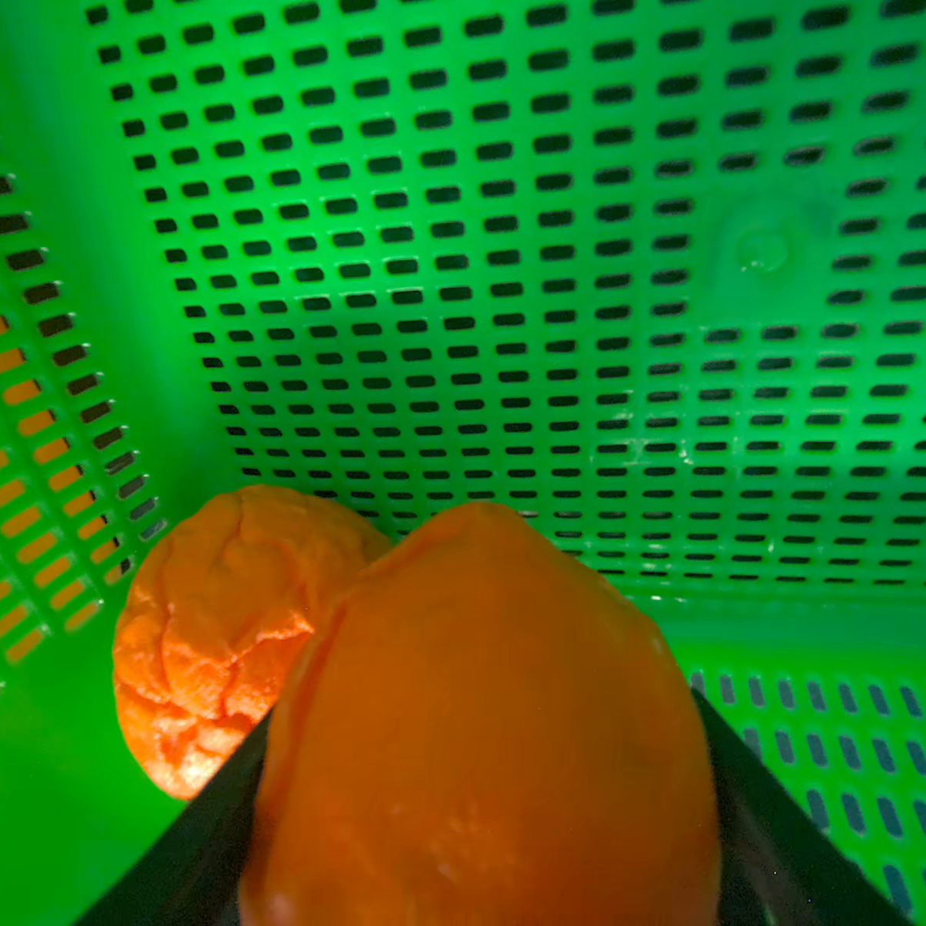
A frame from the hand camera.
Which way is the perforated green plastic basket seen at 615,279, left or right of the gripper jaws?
The answer is right.
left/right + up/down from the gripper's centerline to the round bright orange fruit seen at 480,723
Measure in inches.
Just 0.0 inches right and 1.1 inches up.
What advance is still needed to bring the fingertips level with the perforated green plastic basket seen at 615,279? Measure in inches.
2.6 inches along the approach axis.
